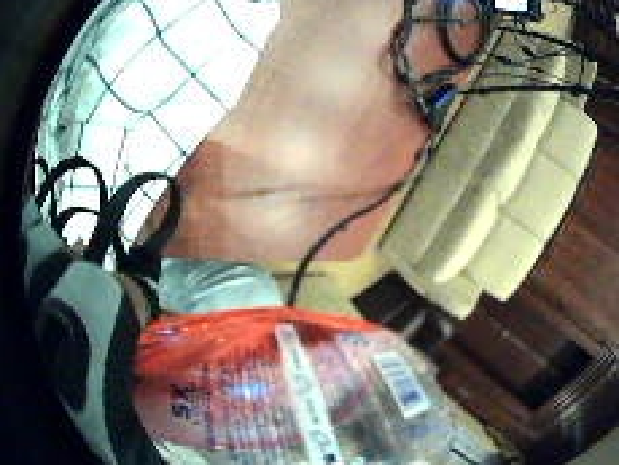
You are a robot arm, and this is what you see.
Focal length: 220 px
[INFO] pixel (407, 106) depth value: 0.261 m
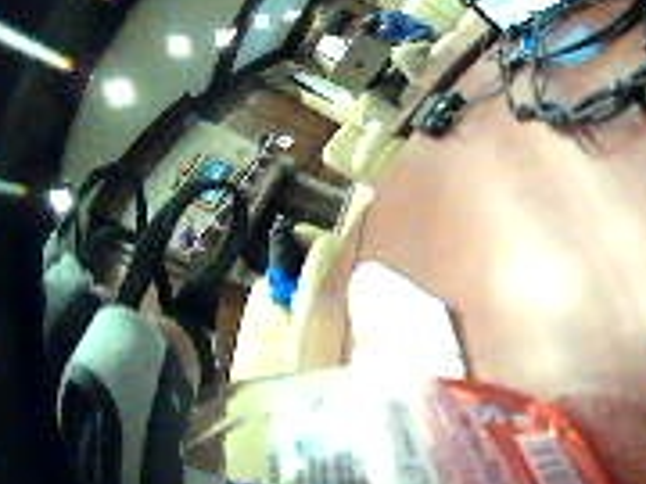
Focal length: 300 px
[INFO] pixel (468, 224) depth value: 0.224 m
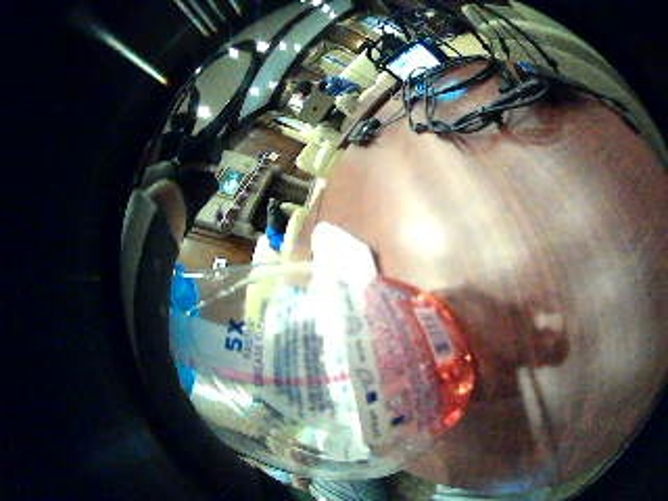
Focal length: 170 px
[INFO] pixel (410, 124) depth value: 0.203 m
